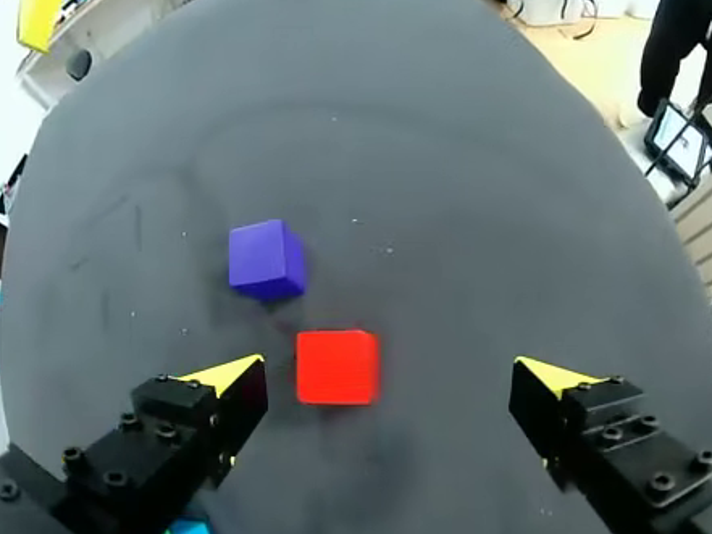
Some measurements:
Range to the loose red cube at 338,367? approximately 13.5 centimeters
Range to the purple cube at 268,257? approximately 15.7 centimeters
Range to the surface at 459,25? approximately 22.6 centimeters
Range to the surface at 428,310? approximately 16.5 centimeters
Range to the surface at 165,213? approximately 22.2 centimeters
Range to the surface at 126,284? approximately 21.1 centimeters
